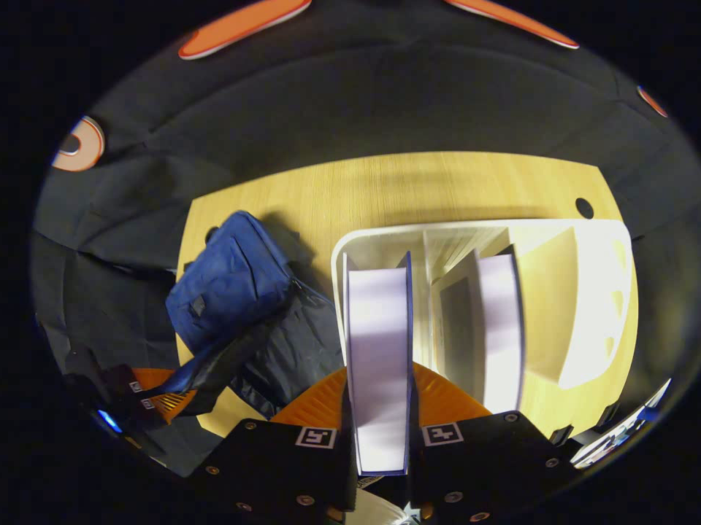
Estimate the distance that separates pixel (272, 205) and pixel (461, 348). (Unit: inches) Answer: around 18.3 inches
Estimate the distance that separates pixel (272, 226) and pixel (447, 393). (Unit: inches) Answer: around 17.2 inches
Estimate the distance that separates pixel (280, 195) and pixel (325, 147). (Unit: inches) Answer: around 6.4 inches
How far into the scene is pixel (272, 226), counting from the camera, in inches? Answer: around 17.5 inches
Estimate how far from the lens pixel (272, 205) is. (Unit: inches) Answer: around 18.7 inches
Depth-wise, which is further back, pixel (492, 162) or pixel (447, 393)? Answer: pixel (492, 162)
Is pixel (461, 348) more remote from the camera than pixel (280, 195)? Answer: no
